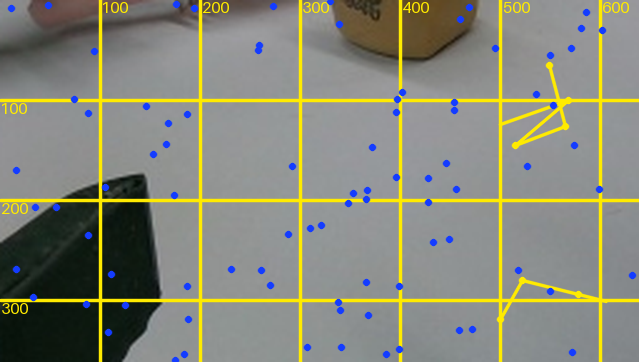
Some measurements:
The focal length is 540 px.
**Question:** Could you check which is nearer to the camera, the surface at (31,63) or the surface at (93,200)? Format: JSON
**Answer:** {"result": "surface at (93,200)"}

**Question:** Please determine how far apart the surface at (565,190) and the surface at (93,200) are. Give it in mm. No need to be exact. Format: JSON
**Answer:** {"result_mm": 171}

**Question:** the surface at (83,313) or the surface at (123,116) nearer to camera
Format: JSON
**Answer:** {"result": "surface at (83,313)"}

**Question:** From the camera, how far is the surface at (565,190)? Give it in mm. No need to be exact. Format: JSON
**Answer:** {"result_mm": 197}

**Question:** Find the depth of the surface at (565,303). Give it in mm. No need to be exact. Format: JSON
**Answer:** {"result_mm": 163}

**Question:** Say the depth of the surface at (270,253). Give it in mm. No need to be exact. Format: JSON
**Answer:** {"result_mm": 208}

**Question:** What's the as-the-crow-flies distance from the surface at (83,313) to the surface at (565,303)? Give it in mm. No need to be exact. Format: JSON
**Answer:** {"result_mm": 140}

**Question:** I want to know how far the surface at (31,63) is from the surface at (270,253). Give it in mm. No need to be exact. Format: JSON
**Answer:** {"result_mm": 291}

